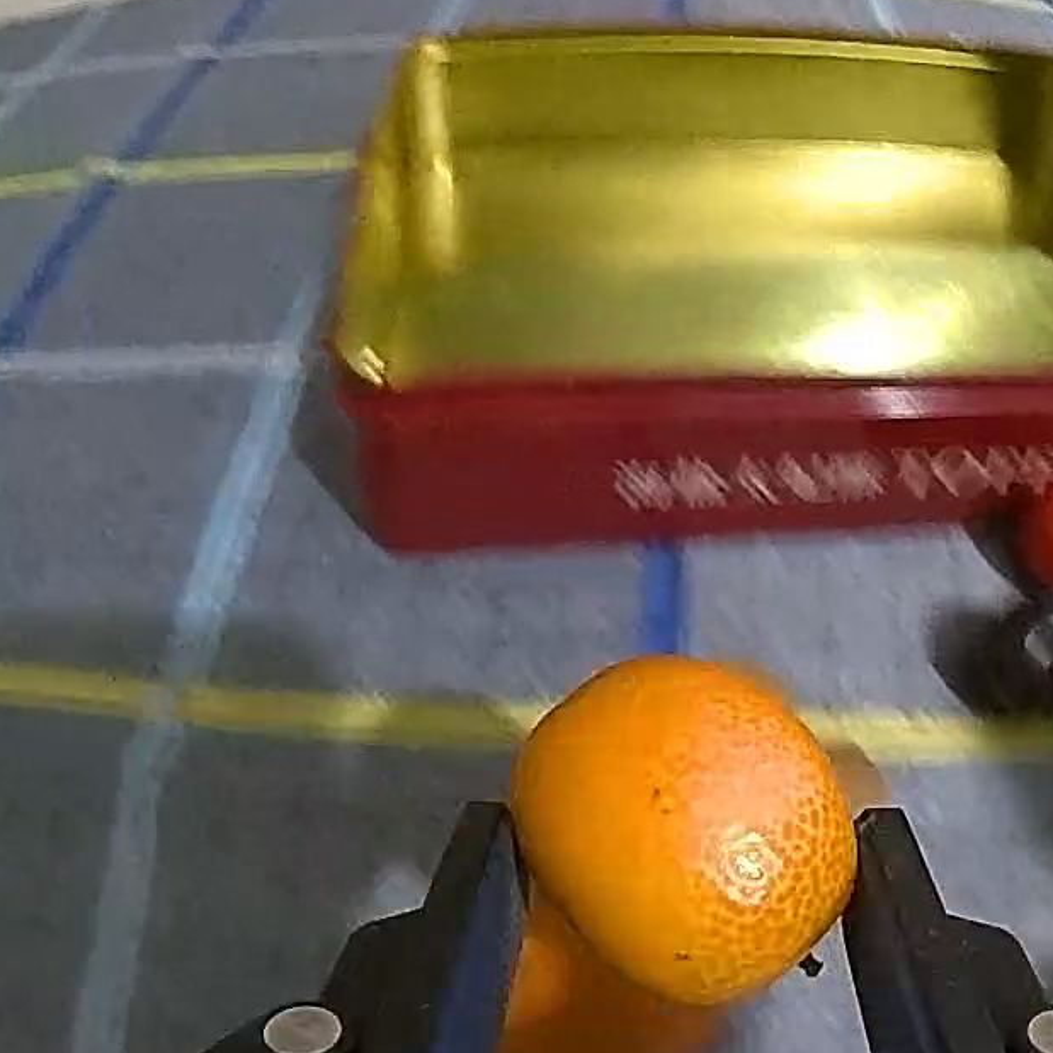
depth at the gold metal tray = 33 cm
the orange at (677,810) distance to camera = 11 cm
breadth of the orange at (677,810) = 4 cm
